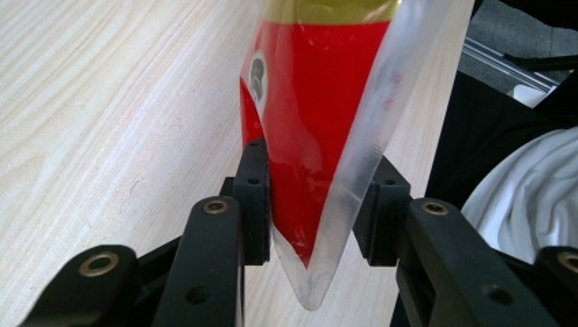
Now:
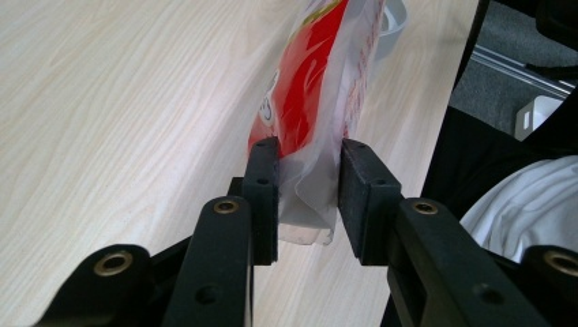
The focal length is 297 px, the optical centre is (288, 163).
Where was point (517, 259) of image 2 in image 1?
[554, 237]
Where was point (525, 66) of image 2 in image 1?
[503, 56]
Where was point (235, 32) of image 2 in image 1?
out of view
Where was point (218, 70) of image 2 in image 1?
out of view
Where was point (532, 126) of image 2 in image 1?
hidden
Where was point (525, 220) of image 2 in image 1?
[559, 188]
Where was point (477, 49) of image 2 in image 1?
hidden
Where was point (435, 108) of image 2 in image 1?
[449, 51]
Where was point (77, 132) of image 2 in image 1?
out of view
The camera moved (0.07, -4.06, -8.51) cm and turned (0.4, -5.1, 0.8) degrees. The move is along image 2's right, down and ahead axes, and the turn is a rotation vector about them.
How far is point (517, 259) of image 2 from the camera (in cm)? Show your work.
Match in image 1: (554, 237)
Lens distortion: small
Corrected for the turn = (554, 237) rotated by (-0.4, 5.1, -0.8) degrees = (608, 242)
Shift in x = 608 - 517 = 91 px
Pixels from centre = 608 - 288 = 320 px
Depth = (focal length * move right - pixels from centre * move ahead) / shift = (297 * 0.07 - 320 * (-8.51)) / 91 = (20.79 - (-2723.2)) / 91 = 2743.99 / 91 = 30.2 cm
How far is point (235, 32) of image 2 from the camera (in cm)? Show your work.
Match in image 1: out of view, so can't triangulate
Depth by eye ~ 36.8 cm
